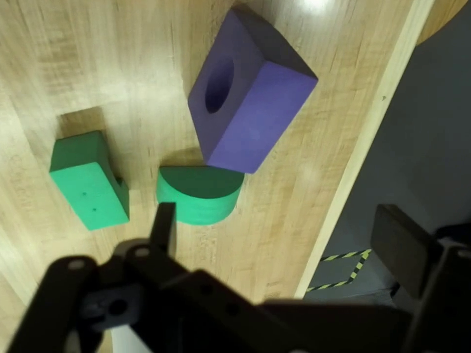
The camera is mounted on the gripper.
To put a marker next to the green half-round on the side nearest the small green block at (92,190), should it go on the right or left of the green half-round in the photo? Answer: left
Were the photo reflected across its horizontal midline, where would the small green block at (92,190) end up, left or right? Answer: left
